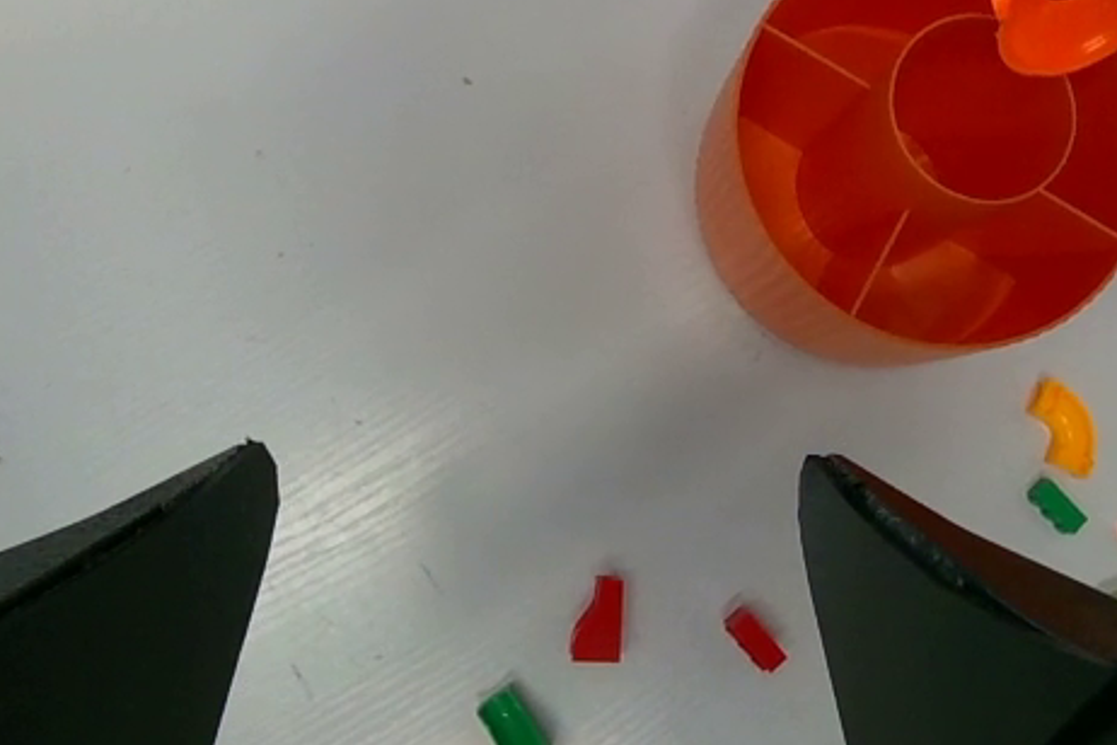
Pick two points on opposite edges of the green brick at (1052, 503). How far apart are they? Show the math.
True span ≈ 2.6 cm
Opposite edges: (1033, 484), (1078, 529)
Span in the image = √((1078 - 1033)² + (529 - 484)²) = 64 px
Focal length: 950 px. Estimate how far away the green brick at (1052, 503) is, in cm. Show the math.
Depth = focal length · true span / span in the image = 950 · 2.6 / 64 = 38.6 cm
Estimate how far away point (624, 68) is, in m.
0.412
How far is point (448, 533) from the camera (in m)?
0.384
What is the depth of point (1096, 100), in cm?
34.3
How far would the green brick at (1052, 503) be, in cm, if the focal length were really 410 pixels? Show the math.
Depth = focal length · true span / span in the image = 410 · 2.6 / 64 = 16.7 cm
